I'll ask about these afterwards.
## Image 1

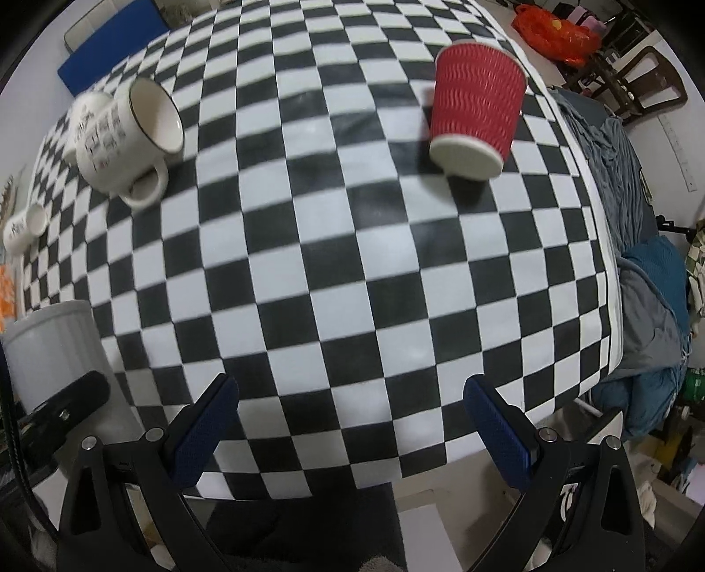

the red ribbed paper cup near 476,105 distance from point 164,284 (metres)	0.305
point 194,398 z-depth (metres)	0.214
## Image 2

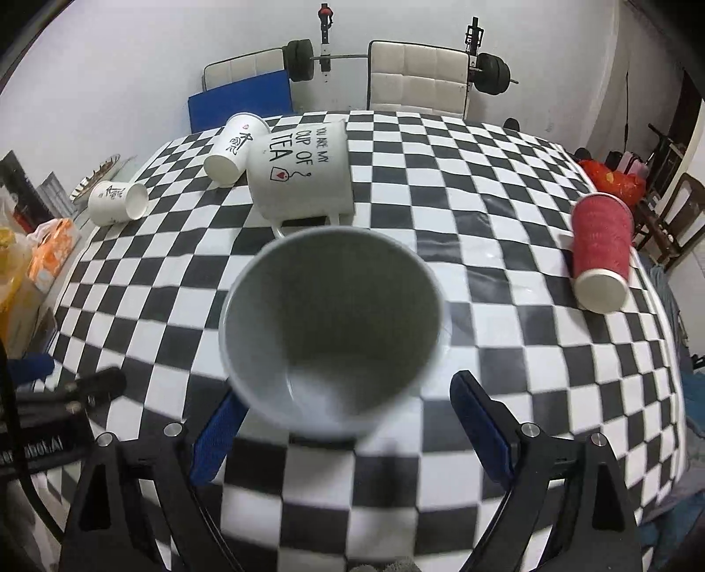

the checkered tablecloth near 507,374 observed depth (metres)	0.180
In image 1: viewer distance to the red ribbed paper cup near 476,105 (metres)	0.151
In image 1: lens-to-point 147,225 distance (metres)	0.211
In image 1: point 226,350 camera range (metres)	0.214
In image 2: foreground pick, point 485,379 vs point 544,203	point 485,379
